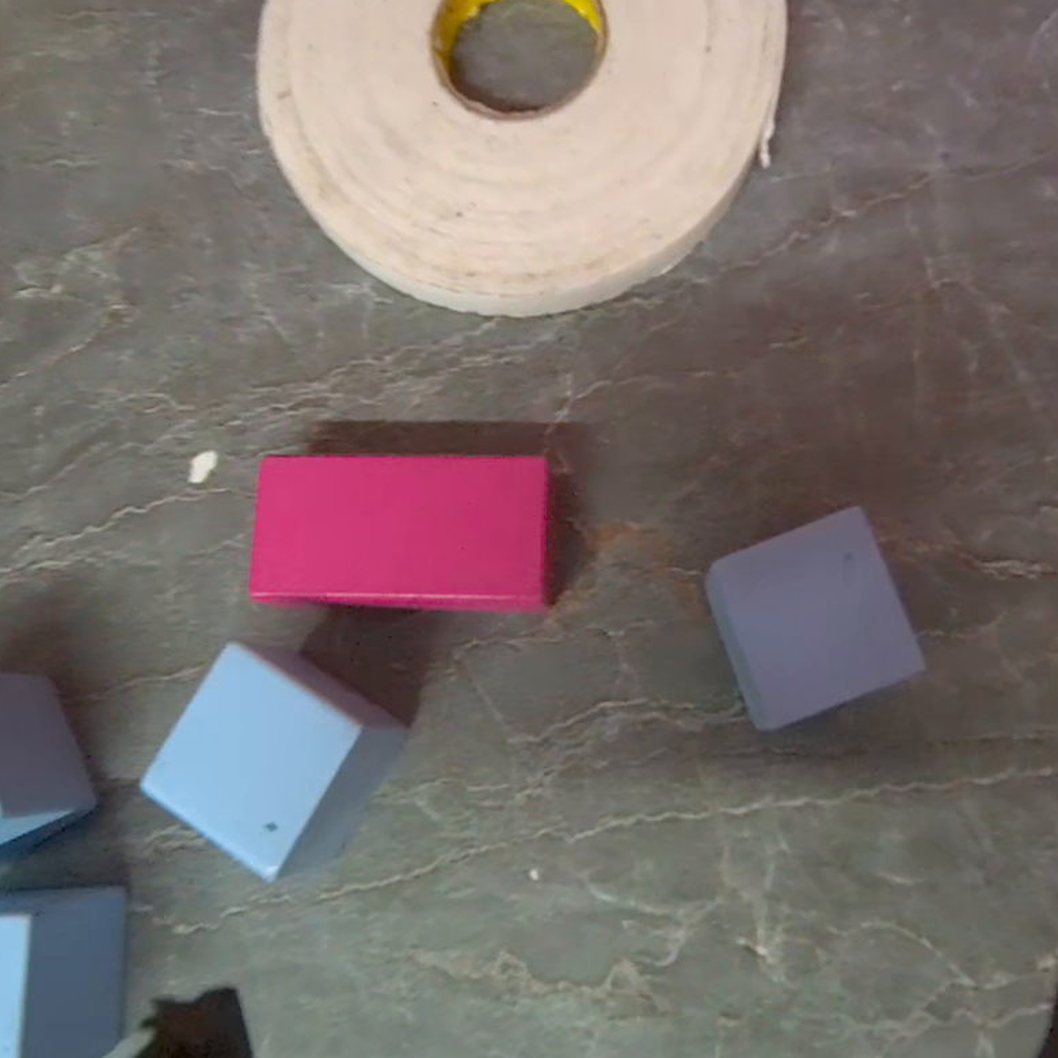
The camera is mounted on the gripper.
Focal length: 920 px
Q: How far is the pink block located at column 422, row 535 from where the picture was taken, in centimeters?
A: I'd say 18.5 cm.
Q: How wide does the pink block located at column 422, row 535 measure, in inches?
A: It's about 1.1 in across.
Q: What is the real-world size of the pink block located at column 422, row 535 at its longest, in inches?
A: Approximately 2.4 in.
